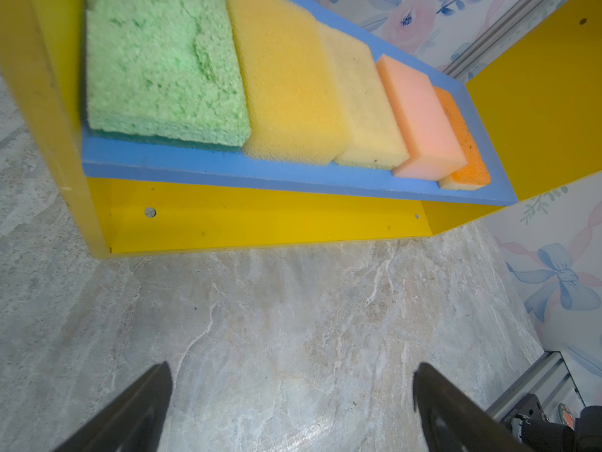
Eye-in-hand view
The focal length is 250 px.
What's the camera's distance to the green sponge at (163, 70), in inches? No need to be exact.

5 inches

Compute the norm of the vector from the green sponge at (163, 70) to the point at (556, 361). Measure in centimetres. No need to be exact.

86 centimetres

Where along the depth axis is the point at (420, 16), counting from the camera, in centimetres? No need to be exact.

60 centimetres

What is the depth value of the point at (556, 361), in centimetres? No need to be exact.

58 centimetres

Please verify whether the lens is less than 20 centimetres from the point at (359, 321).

no

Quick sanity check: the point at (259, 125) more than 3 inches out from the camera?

yes

